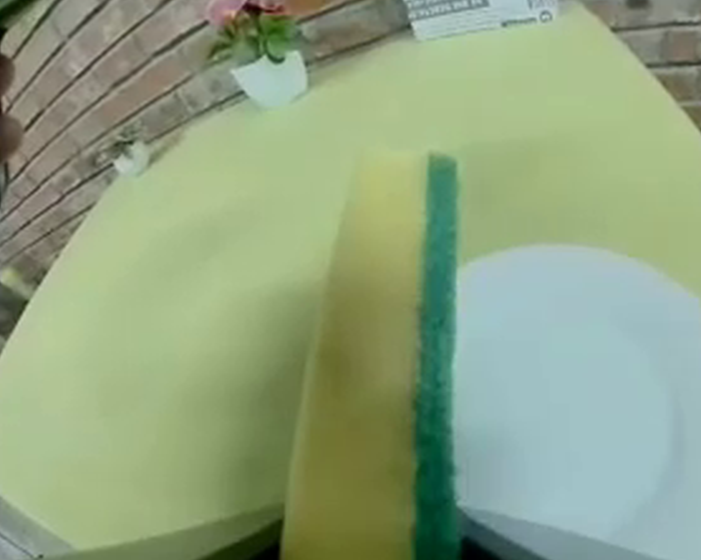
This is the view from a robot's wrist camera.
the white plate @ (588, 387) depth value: 124 mm
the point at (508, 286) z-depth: 162 mm
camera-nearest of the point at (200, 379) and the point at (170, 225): The point at (200, 379)
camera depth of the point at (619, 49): 272 mm
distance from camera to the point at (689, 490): 82 mm
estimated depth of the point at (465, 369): 151 mm
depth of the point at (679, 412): 99 mm
